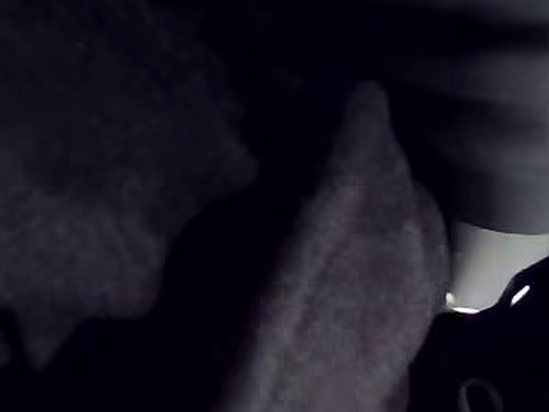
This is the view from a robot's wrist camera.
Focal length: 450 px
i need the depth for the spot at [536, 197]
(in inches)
approximately 2.8 inches
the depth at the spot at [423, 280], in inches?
approximately 2.9 inches
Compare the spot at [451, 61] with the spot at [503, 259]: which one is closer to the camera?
the spot at [451, 61]
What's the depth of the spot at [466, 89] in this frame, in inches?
approximately 2.4 inches
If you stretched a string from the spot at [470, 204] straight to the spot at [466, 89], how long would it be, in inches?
approximately 0.8 inches
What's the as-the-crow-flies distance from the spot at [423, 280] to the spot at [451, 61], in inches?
approximately 1.3 inches
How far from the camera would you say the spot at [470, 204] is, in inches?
approximately 2.9 inches
